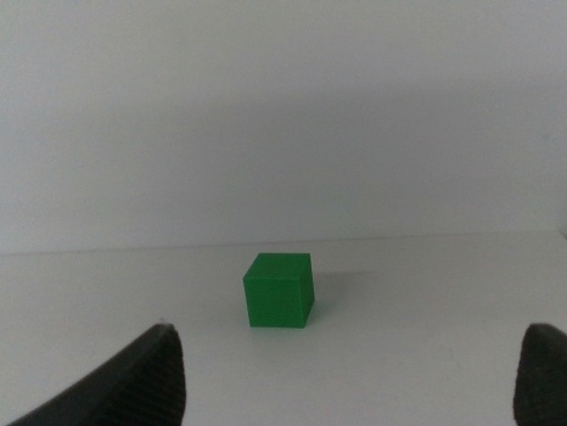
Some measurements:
### Tell me the along-axis distance from the gripper's tips to the green cube at <279, 290>. (in millimeters) Number only.
328

### Compared with the jaws, is the green cube at <279, 290> on the left or the right?
left

